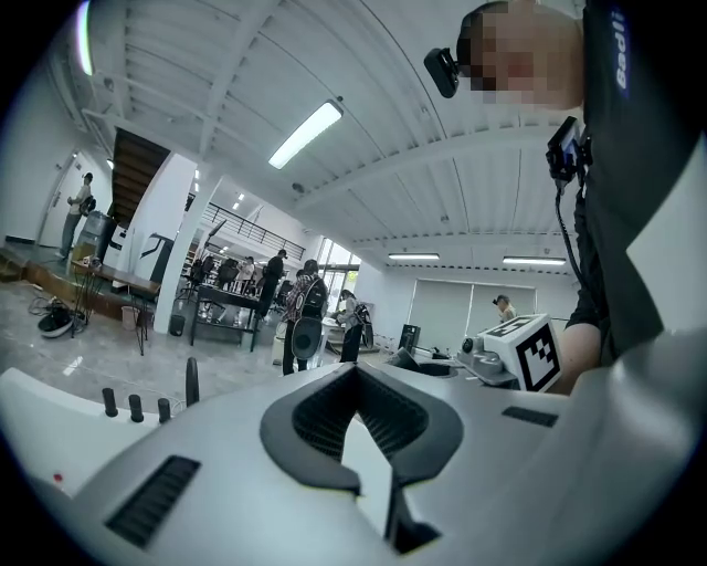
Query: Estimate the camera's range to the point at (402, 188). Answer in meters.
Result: 2.128 m
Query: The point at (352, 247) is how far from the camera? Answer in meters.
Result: 4.443 m
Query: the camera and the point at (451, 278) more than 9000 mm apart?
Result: no
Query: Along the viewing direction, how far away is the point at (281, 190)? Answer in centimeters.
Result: 280.7 cm
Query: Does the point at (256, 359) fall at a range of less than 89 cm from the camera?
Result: no
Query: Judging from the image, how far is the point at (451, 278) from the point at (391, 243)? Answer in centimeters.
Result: 212.2 cm
